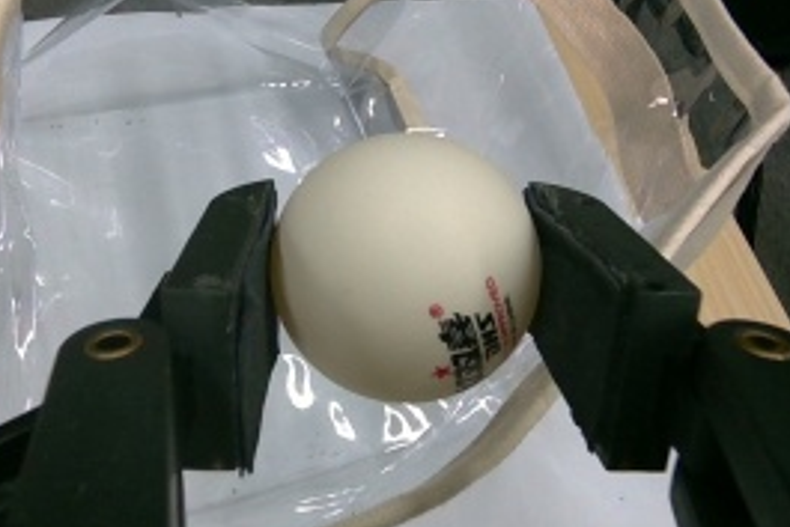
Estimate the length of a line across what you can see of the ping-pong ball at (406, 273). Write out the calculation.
Actual size ≈ 3.7 cm
Edges: (406, 135), (406, 400)
Size in pixels = 400 - 135 = 265 px
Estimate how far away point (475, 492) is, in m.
0.30
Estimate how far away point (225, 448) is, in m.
0.07
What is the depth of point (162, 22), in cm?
37.3
